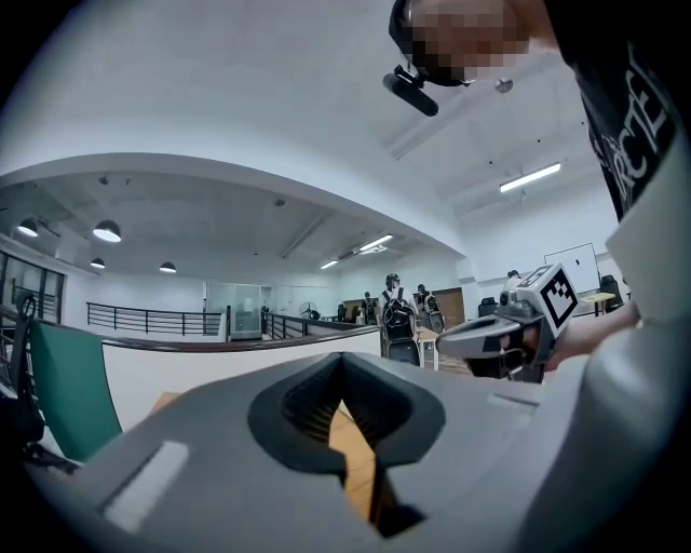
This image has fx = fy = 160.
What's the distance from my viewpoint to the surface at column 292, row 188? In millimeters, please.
Its depth is about 1217 millimeters.

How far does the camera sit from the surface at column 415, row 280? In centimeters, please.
The camera is 494.2 centimeters from the surface at column 415, row 280.

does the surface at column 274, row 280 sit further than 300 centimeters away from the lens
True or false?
True.

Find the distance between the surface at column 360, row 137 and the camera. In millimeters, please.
Somewhere near 1832 millimeters.

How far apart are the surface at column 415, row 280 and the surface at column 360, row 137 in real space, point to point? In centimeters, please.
It's about 427.5 centimeters.

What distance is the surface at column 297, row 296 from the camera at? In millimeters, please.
About 5985 millimeters.

